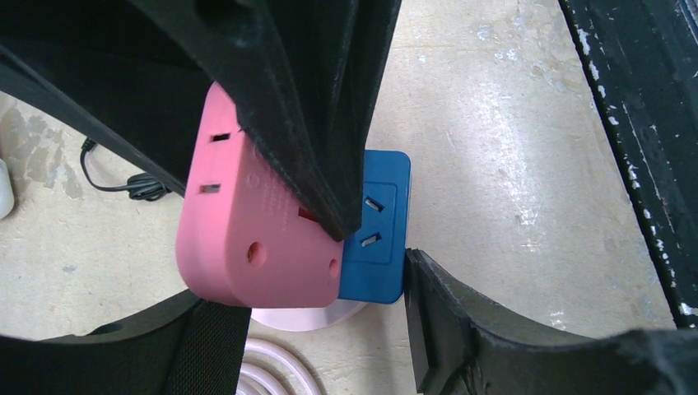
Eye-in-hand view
- In a horizontally flipped copy of this image, which side of the blue socket block at pixel <374, 248> would the pink block at pixel <258, 254> be on, left or right?
- Right.
- Would shifting the blue socket block at pixel <374, 248> a little to the left in the picture bring it closer to the pink block at pixel <258, 254> there?
- Yes.
